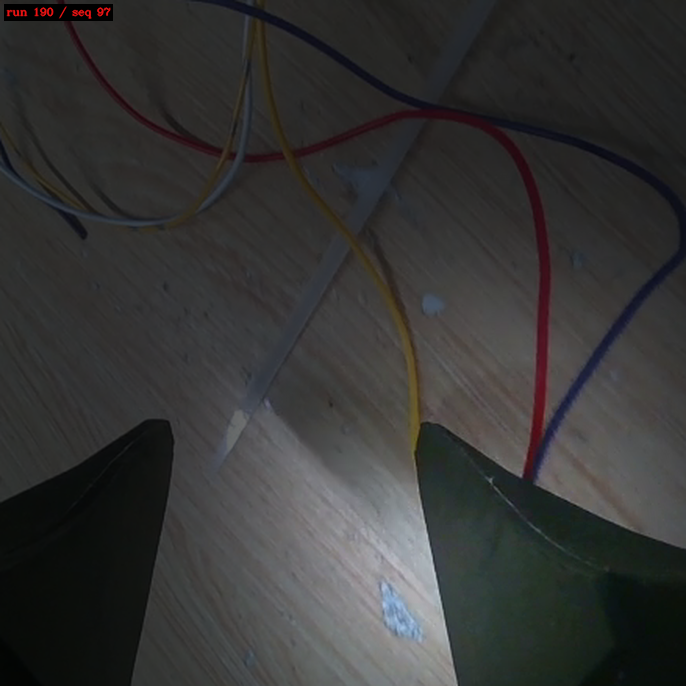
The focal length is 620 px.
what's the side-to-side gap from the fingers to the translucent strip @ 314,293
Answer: Right: 0.6 centimetres.
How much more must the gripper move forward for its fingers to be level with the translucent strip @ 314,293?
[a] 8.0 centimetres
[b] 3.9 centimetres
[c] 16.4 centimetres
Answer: [b] 3.9 centimetres
